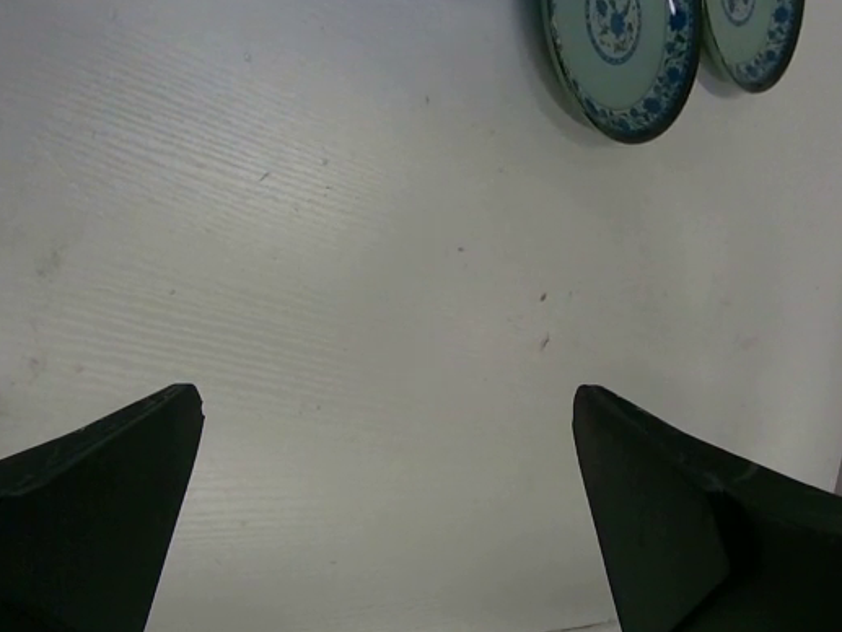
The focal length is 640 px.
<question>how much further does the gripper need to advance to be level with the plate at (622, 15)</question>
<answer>11.3 inches</answer>
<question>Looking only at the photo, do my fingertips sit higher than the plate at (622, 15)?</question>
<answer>No</answer>
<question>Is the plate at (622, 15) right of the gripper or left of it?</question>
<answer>Right</answer>
